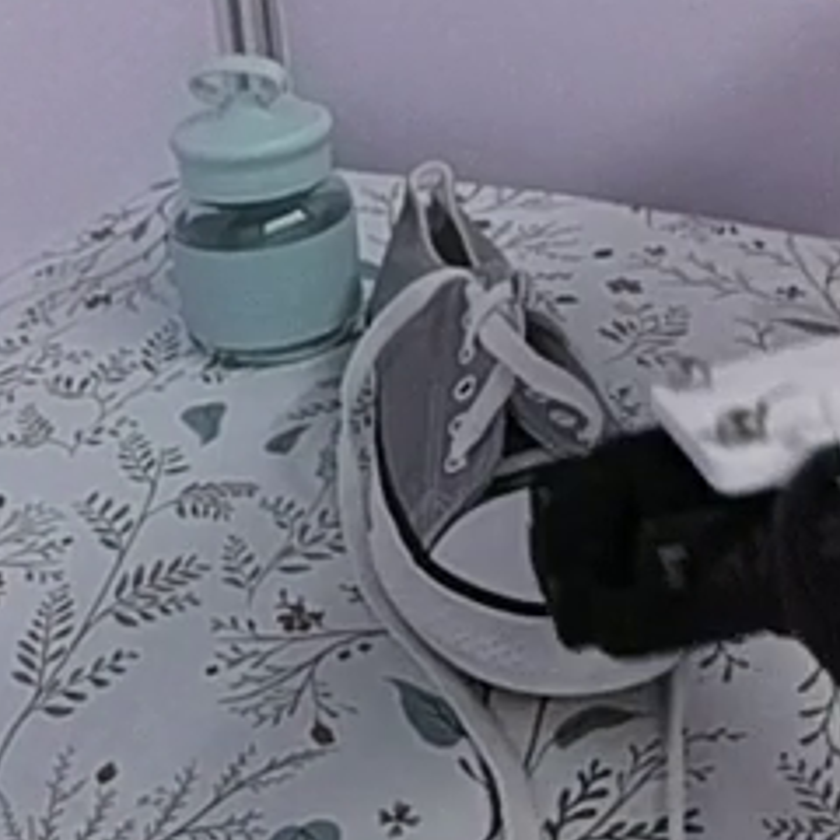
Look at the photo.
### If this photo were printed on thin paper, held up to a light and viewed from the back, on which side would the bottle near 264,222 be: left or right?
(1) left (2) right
(2)

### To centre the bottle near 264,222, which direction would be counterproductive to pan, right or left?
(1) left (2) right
(2)

